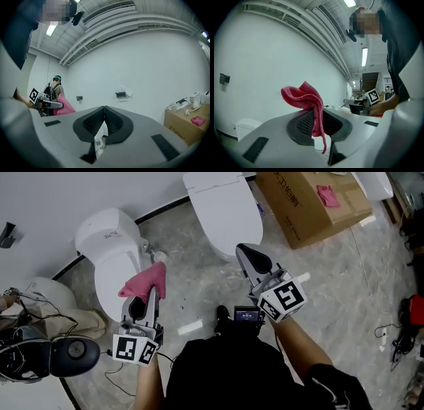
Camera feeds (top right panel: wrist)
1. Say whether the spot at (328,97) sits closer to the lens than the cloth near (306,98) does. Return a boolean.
false
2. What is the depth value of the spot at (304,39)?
Depth: 98.3 centimeters.
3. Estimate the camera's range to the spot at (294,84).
About 84.5 centimeters.
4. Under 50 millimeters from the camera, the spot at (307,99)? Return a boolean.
false
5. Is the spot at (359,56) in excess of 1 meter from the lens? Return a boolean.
true
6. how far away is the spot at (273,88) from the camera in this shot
That's 58.9 centimeters.
